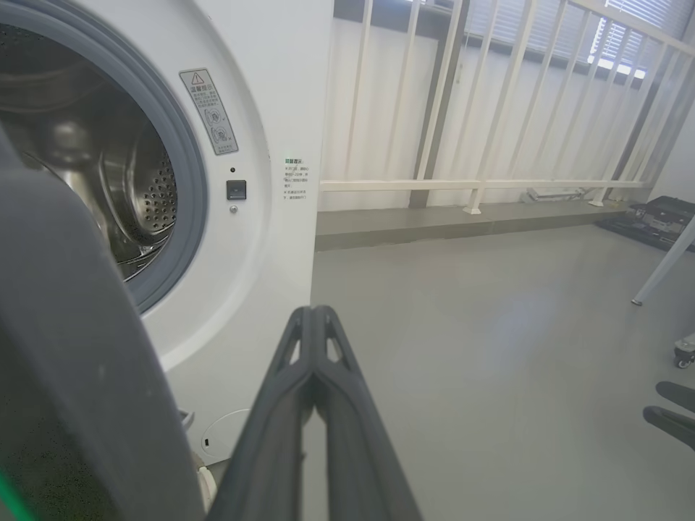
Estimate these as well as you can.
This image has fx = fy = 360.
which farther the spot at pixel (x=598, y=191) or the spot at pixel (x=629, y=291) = spot at pixel (x=598, y=191)
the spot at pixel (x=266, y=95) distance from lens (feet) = 1.1
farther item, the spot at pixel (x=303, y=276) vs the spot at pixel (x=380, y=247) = spot at pixel (x=380, y=247)
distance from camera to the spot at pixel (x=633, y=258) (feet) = 5.4
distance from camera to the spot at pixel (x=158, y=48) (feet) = 1.0
